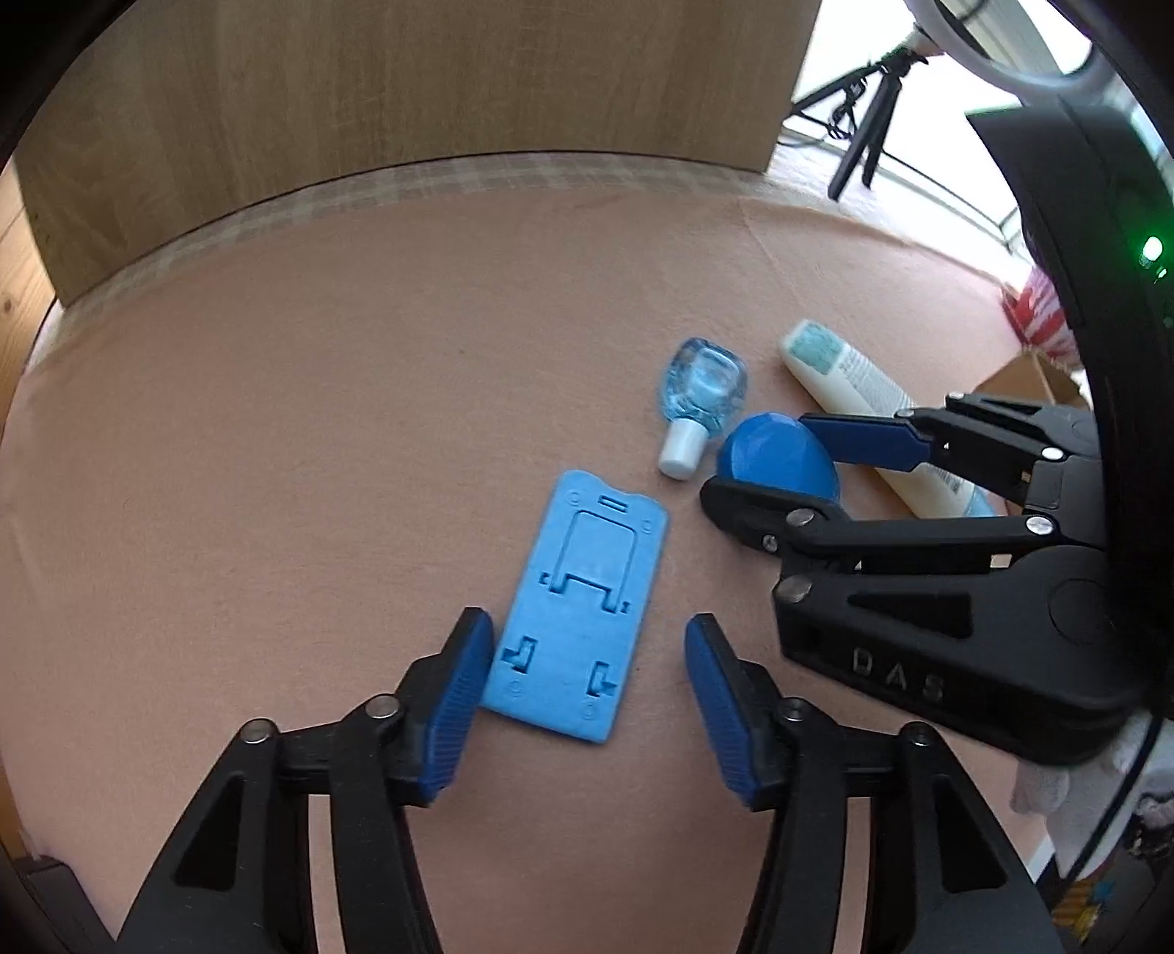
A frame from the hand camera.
### Between the blue round lid @ <778, 459> and the pink cloth @ <294, 441>, what's the distance?
Options: 17.8 centimeters | 26.2 centimeters
17.8 centimeters

### Tell me if the flat blue phone stand @ <577, 613> would slide into a 7 centimeters opening without touching the sides.
Options: Yes | No
Yes

### which is nearer, the blue round lid @ <778, 459> or the flat blue phone stand @ <577, 613>
Options: the blue round lid | the flat blue phone stand
the flat blue phone stand

### What distance is the pink cloth @ <294, 441> from the camera at?
Options: 6.9 centimeters | 3.4 centimeters | 13.8 centimeters | 27.8 centimeters
13.8 centimeters

